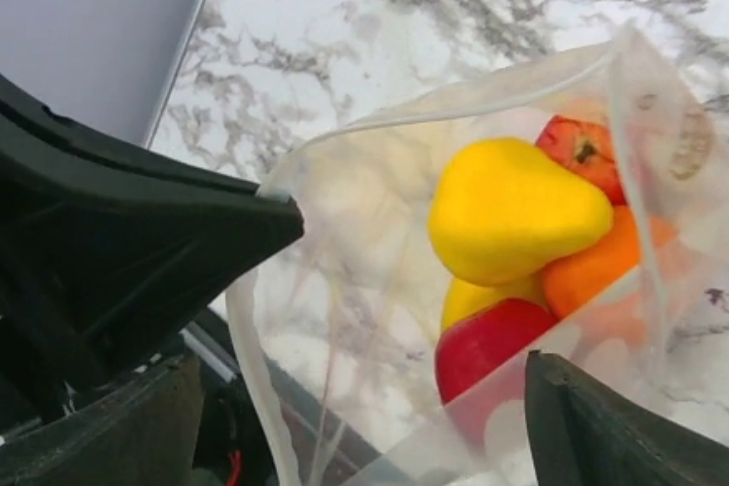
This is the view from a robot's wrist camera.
<question>Is the yellow fruit located at (512, 213) under 4 cm wide? Yes or no?</question>
<answer>No</answer>
<question>In camera-relative terms, what left/right, up/down and forward/back movement carries the orange fruit located at (579, 276) to the position of the yellow fruit located at (512, 213)?</question>
<answer>3.4 cm to the left, 3.0 cm up, 0.9 cm back</answer>
